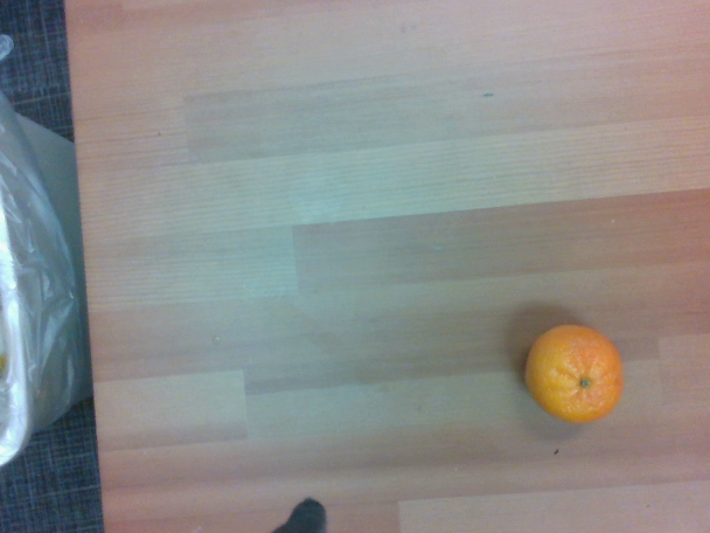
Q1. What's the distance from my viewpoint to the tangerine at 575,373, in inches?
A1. That's 14.2 in.

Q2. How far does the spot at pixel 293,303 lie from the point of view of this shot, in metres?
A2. Roughly 0.404 m.

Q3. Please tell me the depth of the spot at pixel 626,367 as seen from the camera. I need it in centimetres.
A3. Somewhere near 39.9 cm.

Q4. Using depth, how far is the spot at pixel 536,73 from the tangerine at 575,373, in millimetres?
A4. Just about 171 mm.

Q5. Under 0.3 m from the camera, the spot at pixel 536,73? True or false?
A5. False

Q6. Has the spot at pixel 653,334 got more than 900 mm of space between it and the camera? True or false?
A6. False

